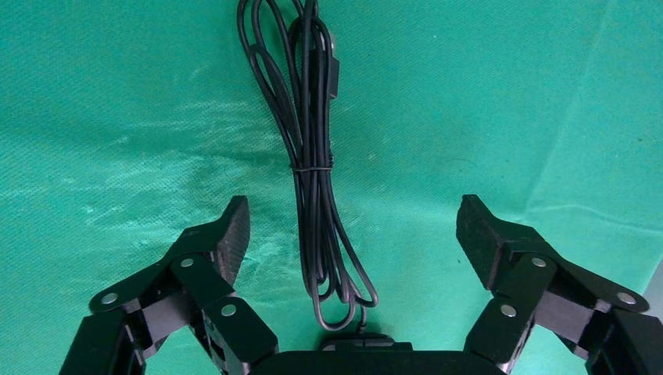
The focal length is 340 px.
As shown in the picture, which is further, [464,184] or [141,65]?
[464,184]

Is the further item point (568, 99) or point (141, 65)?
point (568, 99)

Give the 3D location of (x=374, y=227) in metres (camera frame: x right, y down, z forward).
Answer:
(0.023, 0.021, 0.197)

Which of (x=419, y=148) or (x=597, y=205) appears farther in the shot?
(x=597, y=205)

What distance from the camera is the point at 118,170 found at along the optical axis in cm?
15.2

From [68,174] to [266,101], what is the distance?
9.2cm

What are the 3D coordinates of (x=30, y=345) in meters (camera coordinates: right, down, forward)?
(-0.150, 0.076, 0.167)

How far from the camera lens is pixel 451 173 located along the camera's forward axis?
0.200 metres

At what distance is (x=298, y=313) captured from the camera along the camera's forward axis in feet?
0.666

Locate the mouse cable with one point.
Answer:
[313,180]

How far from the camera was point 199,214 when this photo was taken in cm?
16.9

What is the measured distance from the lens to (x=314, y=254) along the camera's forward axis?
0.559 ft

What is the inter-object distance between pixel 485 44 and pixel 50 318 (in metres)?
0.260

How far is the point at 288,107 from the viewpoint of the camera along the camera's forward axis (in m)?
0.152

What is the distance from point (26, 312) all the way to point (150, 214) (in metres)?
0.075

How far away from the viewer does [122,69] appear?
0.462 feet

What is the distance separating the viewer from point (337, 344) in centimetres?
21.1
